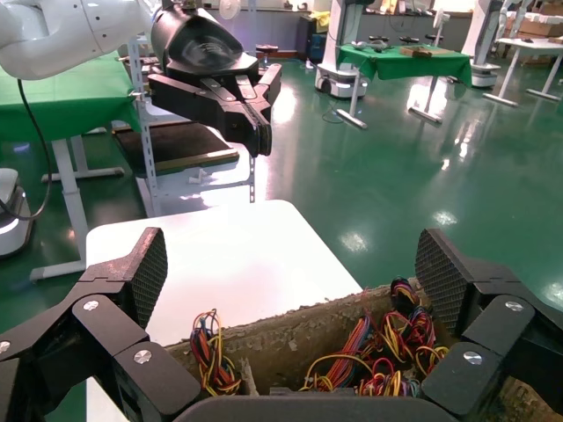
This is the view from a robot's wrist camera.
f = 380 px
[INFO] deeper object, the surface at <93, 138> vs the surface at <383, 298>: The surface at <93, 138>
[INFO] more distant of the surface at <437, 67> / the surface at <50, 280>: The surface at <437, 67>
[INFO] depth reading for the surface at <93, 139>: 3.15 m
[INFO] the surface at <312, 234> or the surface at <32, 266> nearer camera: The surface at <312, 234>
